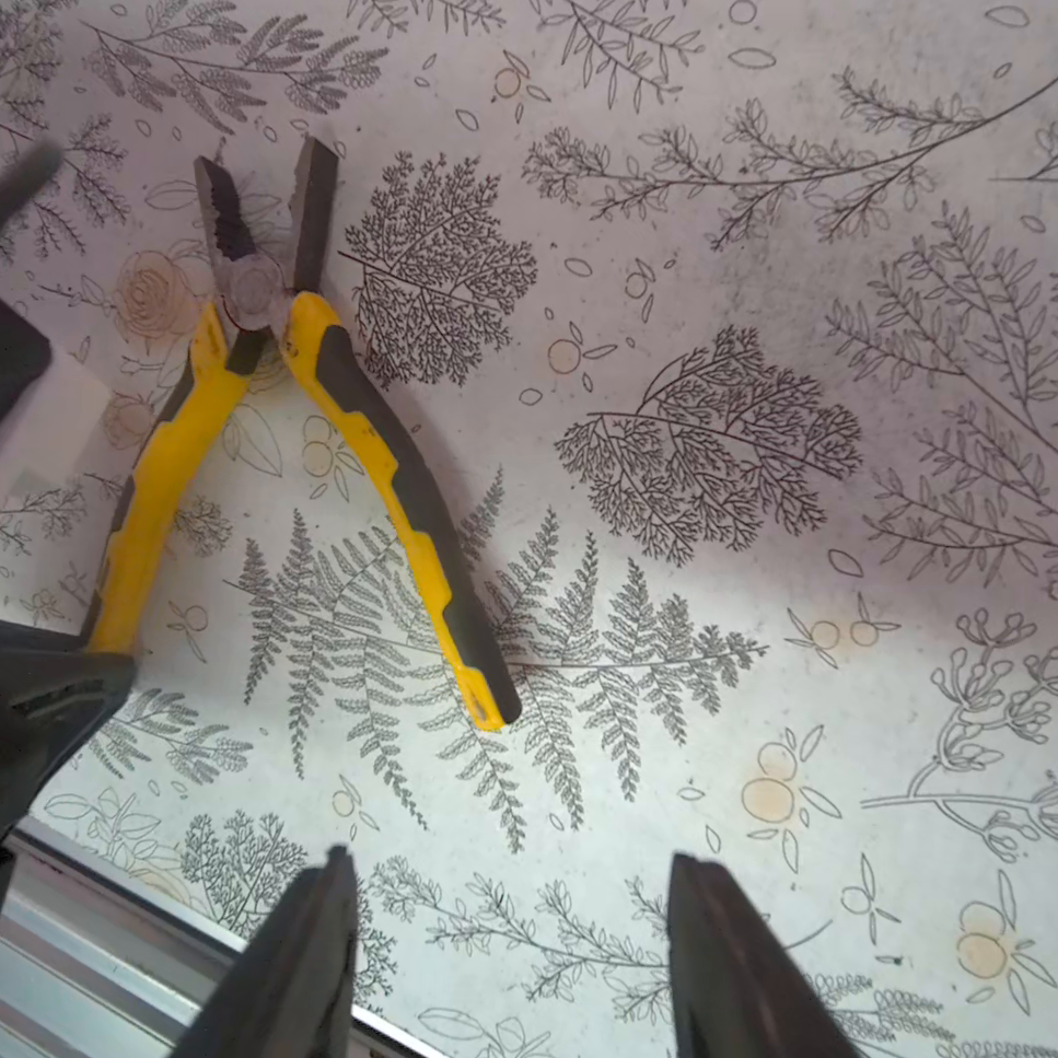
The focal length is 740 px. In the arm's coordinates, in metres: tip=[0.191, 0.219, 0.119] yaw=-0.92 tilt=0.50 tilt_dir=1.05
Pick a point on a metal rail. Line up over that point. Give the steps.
Metal rail: at (150, 944)
Spot straight below the gripper: (591, 691)
Offset right in the image ≈ -0.148 m
Offset up in the image ≈ -0.092 m
Image right, in the arm's axes = (cos(yaw), sin(yaw)) = (cos(-0.92), sin(-0.92)) = (0.606, -0.796)
Image up, in the arm's axes = (-sin(yaw), cos(yaw)) = (0.796, 0.606)
Move = offset right × image right + offset up × image up = -0.148 × (0.606, -0.796) + (-0.092) × (0.796, 0.606) = (-0.163, 0.062) m
Goal = tip + move = (0.191, 0.219) + (-0.163, 0.062) = (0.028, 0.281) m
Distance to move = √((-0.163)² + 0.062²) = 0.174 m
Lined up before the move (within 0.02 m)? 0.174 ≥ 0.02, so no
